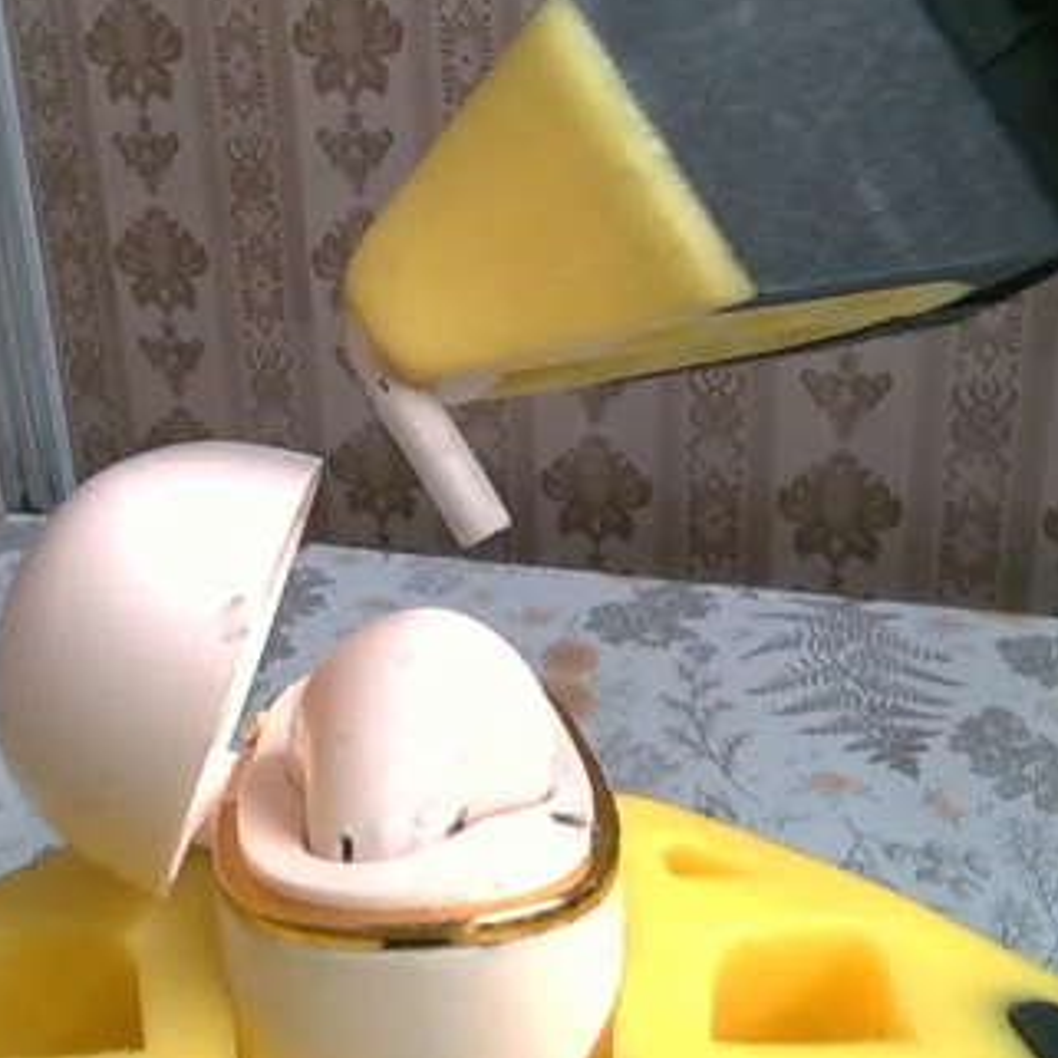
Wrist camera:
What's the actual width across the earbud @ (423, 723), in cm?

Approximately 1.4 cm.

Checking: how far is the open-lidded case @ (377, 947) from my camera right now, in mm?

Approximately 57 mm.

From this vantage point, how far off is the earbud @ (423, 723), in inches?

Approximately 2.6 in.

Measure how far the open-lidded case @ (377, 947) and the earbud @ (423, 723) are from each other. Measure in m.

Approximately 0.012 m.

